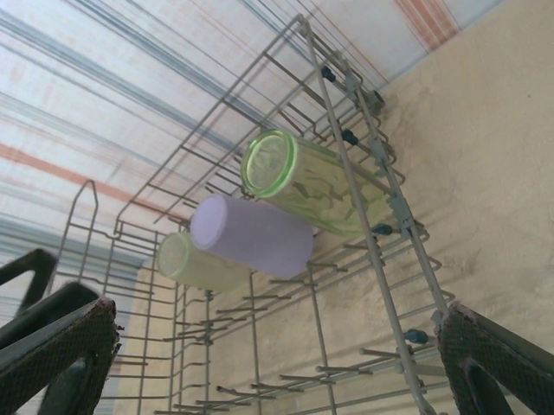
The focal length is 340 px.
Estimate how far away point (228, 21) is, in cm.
42.2
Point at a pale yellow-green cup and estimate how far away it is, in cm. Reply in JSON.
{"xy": [195, 259], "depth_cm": 41.6}
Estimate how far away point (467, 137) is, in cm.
35.7
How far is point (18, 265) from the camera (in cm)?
21.7
